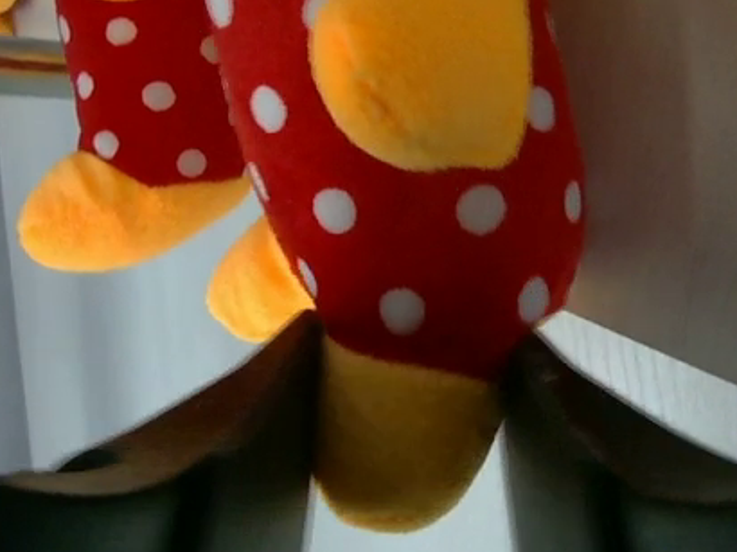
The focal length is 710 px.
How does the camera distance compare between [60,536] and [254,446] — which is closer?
[60,536]

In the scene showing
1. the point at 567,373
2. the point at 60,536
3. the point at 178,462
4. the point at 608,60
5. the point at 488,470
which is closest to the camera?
the point at 60,536

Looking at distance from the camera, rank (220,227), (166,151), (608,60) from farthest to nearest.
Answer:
(220,227) > (166,151) > (608,60)

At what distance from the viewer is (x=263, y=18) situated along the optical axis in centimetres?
10.4

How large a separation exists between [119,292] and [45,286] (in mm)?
176

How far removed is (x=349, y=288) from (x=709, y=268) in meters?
0.073

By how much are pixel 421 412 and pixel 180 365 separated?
14.54 inches

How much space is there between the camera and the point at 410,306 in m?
0.111

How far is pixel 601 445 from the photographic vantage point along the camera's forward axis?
0.254 ft

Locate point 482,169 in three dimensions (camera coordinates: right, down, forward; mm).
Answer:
(17, -16, 102)

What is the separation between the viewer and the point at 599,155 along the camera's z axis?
0.148 metres

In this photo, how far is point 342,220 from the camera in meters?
0.108

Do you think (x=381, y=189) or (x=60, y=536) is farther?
(x=381, y=189)

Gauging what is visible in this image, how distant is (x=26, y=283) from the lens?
0.708m

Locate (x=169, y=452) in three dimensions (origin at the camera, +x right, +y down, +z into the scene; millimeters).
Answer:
(-21, 19, 78)

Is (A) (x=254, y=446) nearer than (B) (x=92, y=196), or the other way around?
(A) (x=254, y=446)

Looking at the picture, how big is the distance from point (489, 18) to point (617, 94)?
0.061 meters

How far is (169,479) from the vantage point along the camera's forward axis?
65 millimetres

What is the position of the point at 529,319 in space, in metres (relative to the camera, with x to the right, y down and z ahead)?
(0.027, 0.007, 0.116)

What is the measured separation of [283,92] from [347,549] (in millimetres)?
287

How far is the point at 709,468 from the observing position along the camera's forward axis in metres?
0.068

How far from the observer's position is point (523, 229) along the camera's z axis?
0.355ft

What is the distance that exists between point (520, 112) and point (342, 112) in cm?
2.6
